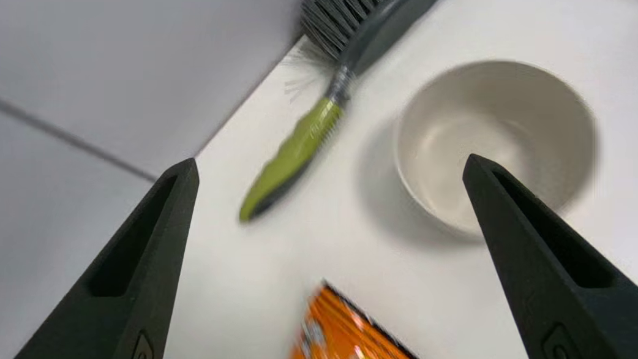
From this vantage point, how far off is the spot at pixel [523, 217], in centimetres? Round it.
I'd estimate 9 centimetres.
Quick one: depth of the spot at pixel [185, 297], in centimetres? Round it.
Somewhere near 33 centimetres.
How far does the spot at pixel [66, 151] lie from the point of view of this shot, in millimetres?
Maybe 272 millimetres.
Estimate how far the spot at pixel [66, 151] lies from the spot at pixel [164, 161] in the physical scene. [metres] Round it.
They're about 0.08 metres apart.
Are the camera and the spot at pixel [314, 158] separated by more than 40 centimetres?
No.
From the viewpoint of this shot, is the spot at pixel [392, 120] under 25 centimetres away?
No.
